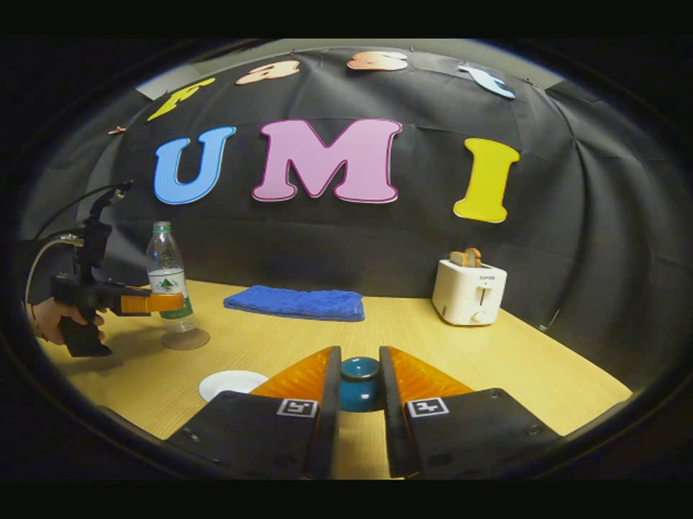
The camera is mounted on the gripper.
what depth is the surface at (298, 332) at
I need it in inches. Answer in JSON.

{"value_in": 15.7}

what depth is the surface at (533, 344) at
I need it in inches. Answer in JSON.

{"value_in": 11.2}

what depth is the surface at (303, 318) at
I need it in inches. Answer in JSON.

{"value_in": 18.3}

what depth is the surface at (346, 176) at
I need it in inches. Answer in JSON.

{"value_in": 20.2}

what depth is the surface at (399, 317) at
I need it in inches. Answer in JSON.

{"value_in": 19.2}

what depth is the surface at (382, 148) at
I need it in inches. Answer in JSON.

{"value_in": 18.9}

